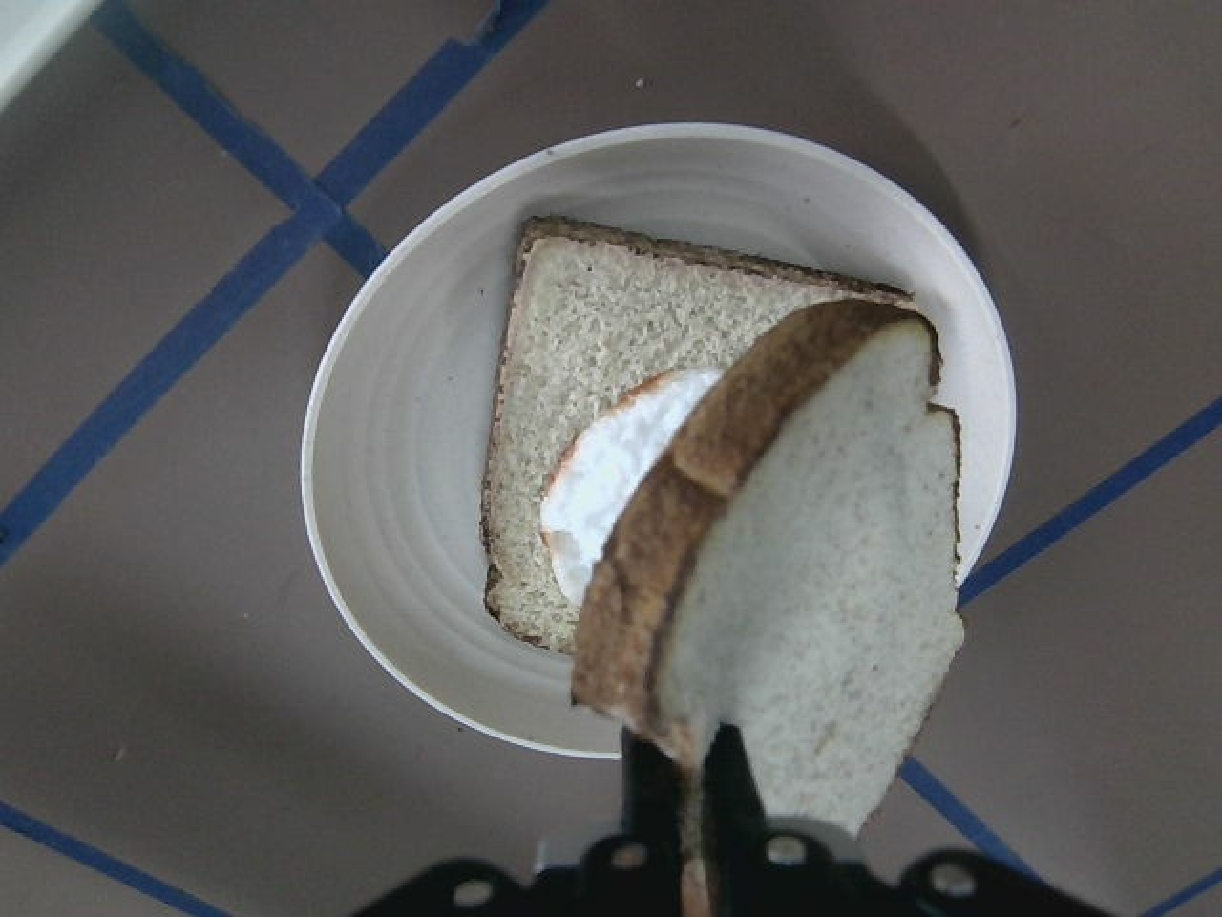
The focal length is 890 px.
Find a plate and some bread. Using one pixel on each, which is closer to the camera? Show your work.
Plate: at (401, 400), depth ~ 23.7 cm
Bread: at (770, 597), depth ~ 14.8 cm
Comparison: 14.8 < 23.7
Closer: bread
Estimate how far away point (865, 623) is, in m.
0.170
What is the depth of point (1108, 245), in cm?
25.5
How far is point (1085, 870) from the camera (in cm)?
40.5
